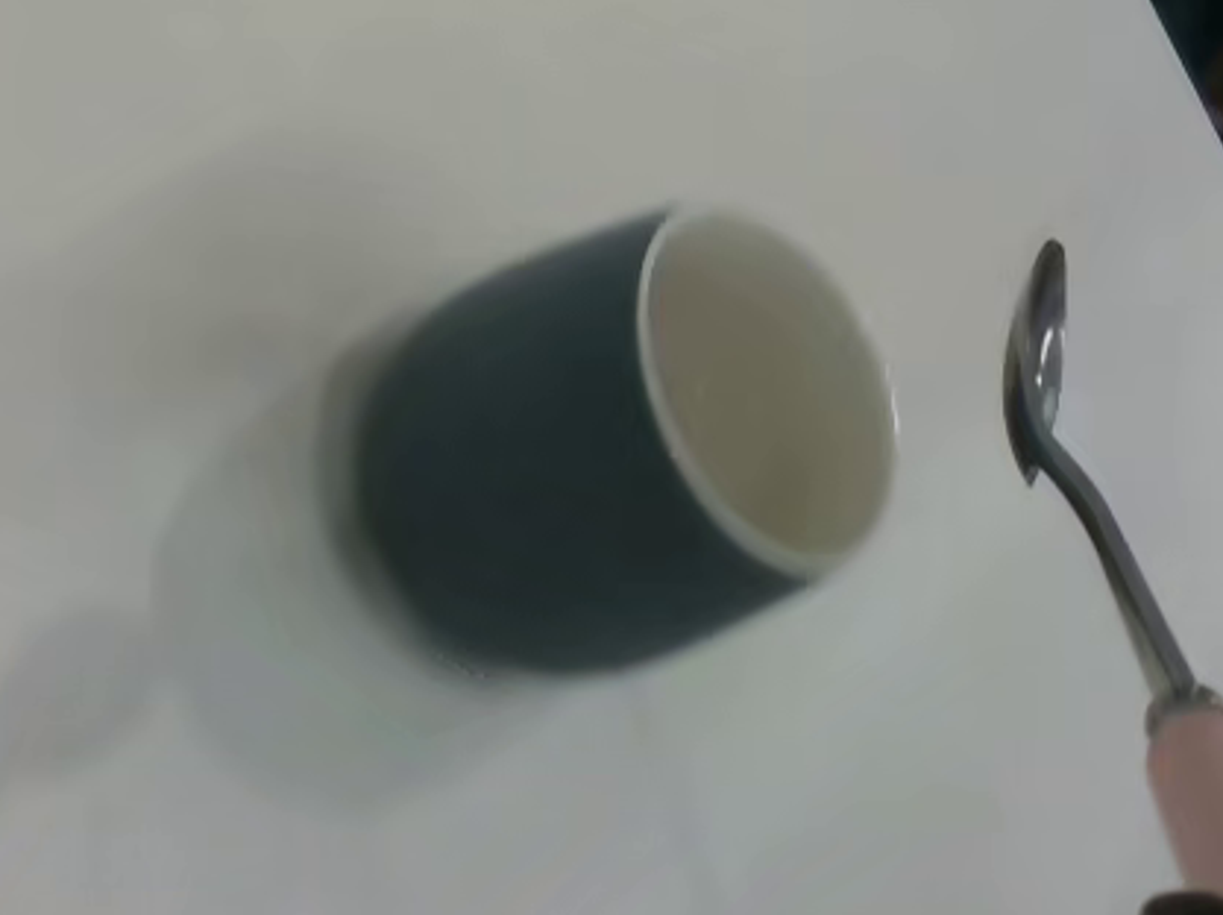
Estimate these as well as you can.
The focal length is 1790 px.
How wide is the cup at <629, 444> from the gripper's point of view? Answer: roughly 11.5 centimetres
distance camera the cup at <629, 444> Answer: roughly 33.5 centimetres
